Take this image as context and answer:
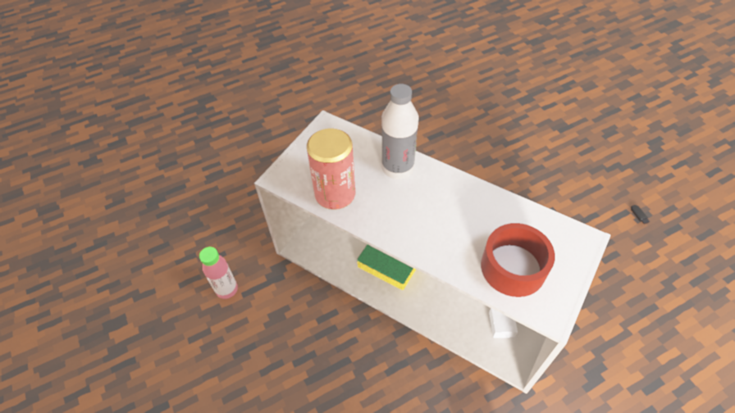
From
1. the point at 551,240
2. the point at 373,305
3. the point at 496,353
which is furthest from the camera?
the point at 373,305

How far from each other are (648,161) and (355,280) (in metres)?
0.715

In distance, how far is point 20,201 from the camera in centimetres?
112.6

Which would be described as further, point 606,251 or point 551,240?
point 606,251

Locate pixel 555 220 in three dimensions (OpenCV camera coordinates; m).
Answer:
(0.290, 0.021, 0.796)

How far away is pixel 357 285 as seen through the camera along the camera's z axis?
38.62 inches

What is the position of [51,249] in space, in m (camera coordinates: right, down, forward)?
(-0.644, 0.088, 1.051)

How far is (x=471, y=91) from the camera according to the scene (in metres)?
1.300

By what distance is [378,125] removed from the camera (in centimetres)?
123.6

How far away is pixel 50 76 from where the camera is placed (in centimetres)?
136.7

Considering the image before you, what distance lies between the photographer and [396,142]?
77.8 centimetres

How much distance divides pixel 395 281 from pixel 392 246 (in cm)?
20.1

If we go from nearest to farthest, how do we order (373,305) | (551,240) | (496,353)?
(551,240) < (496,353) < (373,305)

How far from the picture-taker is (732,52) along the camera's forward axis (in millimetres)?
1365

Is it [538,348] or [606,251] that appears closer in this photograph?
[538,348]

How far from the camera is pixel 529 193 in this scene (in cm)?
110.8

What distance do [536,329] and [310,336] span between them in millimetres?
411

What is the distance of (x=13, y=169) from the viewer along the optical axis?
1.180 metres

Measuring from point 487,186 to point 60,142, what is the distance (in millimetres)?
1011

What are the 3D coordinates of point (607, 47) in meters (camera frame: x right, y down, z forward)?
(0.646, -0.430, 1.390)

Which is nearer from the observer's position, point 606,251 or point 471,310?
point 471,310

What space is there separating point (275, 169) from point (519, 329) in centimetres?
51.5

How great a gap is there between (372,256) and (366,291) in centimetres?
6.7
